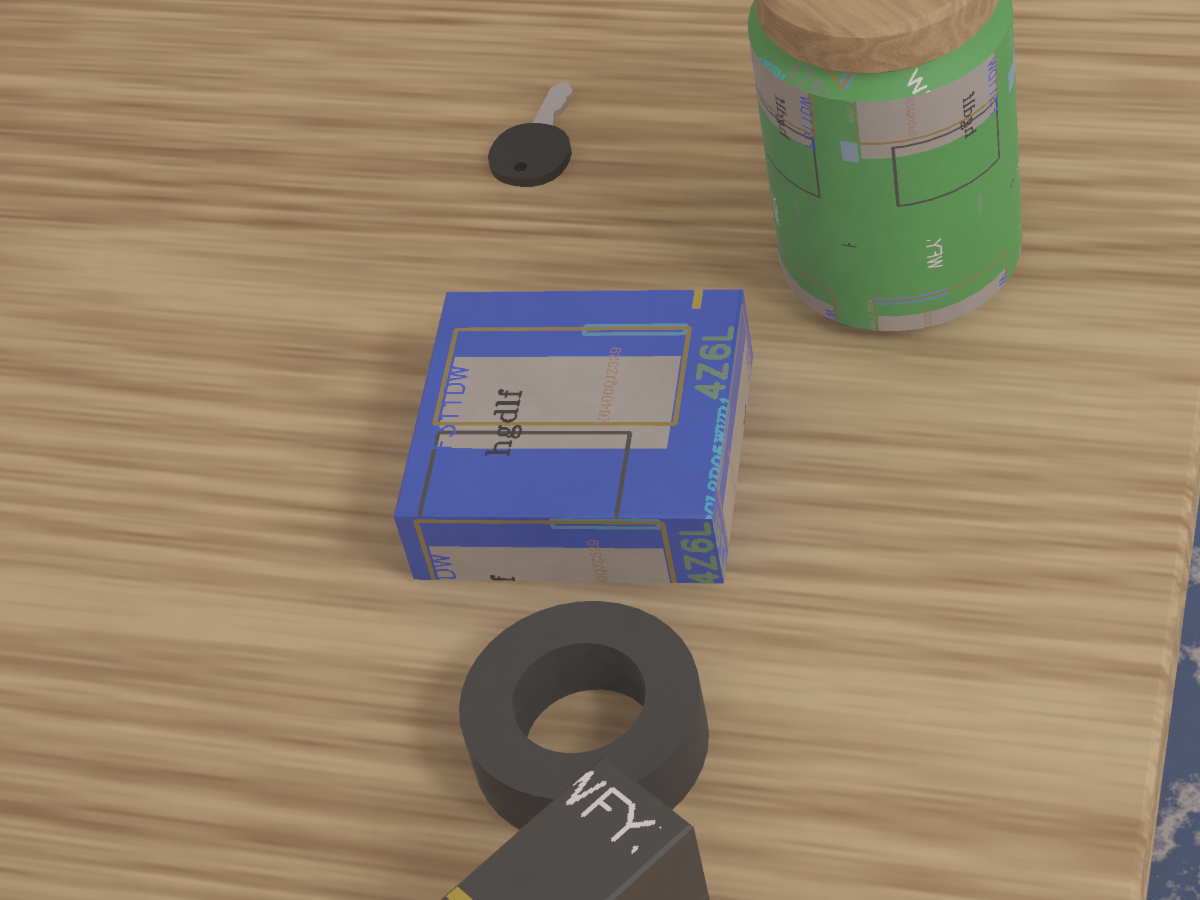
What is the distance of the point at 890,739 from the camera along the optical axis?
63.1 centimetres

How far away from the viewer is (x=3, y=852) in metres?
0.65

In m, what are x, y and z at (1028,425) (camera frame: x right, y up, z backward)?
(0.111, 0.006, -0.689)

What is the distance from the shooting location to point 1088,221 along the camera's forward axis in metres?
0.73

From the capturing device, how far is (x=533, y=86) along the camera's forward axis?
2.651ft

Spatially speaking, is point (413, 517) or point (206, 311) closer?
point (413, 517)

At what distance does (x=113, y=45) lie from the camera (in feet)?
2.79

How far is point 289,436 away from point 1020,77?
23.9 cm

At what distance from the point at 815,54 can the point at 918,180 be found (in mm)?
45

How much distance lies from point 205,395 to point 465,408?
9.4cm

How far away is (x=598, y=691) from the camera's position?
0.65 meters

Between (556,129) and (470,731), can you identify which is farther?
(556,129)

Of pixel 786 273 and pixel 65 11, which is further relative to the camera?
pixel 65 11

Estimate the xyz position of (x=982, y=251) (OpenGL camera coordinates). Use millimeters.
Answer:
(100, 52, -698)

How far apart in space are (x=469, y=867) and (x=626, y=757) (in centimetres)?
4.7

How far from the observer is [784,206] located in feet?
2.30

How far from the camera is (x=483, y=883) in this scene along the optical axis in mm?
540
